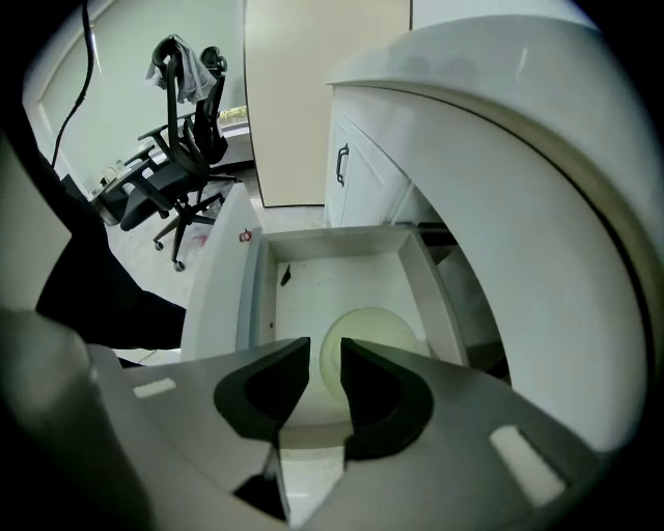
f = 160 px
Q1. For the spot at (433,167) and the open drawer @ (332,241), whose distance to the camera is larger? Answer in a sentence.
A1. The open drawer @ (332,241) is more distant.

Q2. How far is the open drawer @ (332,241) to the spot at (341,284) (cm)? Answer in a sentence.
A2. It comes to 6.9 cm.

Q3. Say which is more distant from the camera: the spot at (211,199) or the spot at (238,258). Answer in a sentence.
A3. That would be the spot at (211,199).

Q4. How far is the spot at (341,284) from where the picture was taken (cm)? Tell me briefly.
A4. 24.0 cm or so.

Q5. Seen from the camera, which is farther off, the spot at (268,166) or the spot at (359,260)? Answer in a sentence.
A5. The spot at (268,166) is more distant.

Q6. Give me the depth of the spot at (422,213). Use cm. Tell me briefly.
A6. Close to 23.3 cm.

